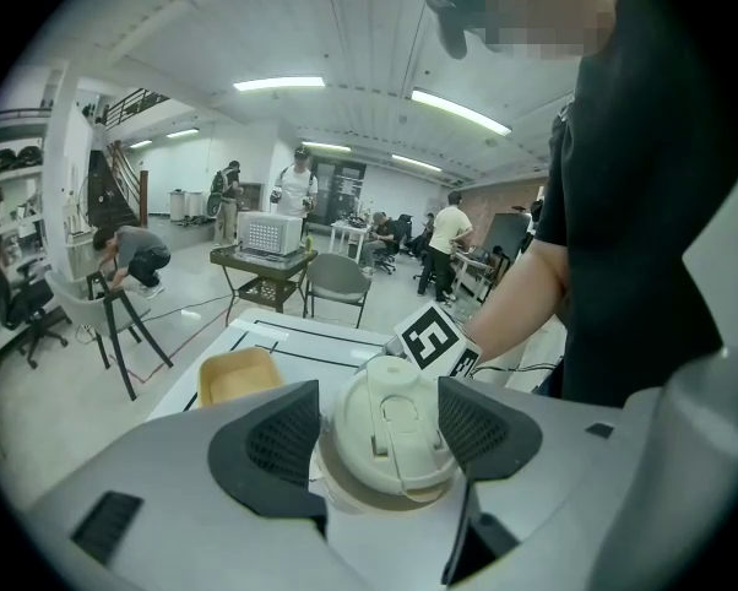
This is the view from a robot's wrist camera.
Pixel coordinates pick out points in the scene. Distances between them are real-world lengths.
How far are pixel [320, 327] and pixel [432, 195] from each other?
6.26 meters

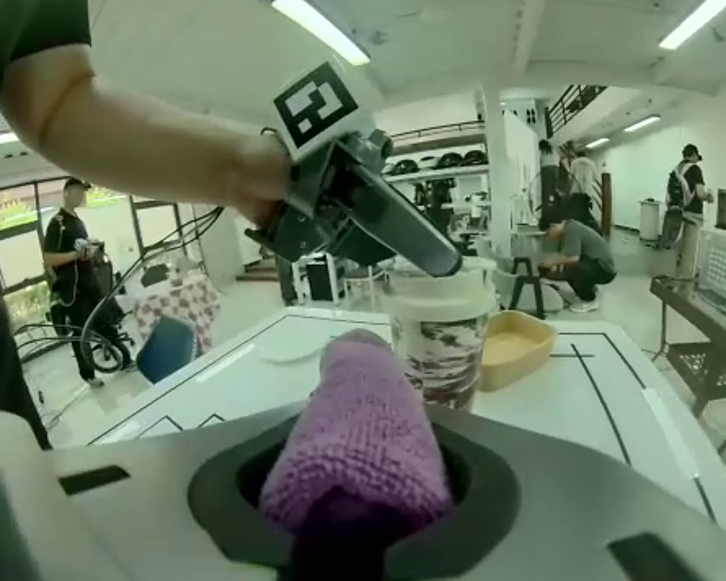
How far are the drink container located at [447, 337] and pixel [292, 131] from each other?
0.19 meters

